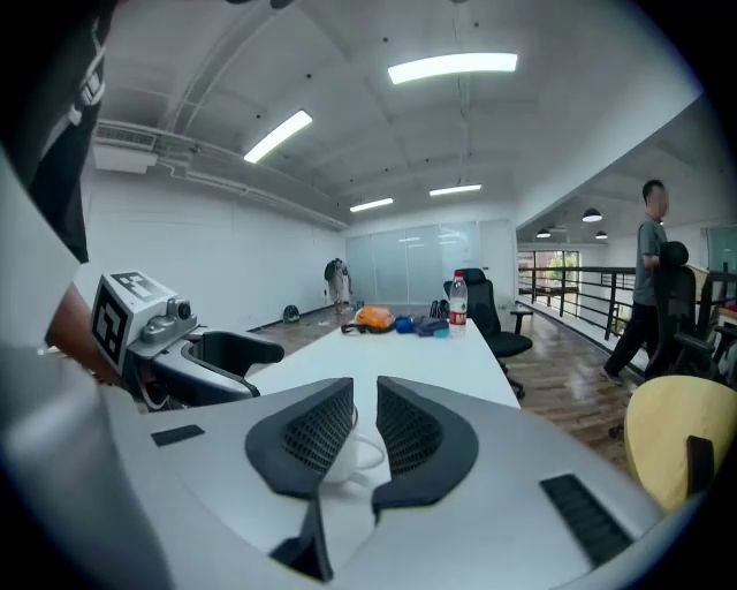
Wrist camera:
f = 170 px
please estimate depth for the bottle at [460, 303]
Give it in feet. 1.9
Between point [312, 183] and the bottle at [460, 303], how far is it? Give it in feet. 17.5
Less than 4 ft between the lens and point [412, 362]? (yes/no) Yes
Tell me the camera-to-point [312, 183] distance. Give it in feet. 14.6
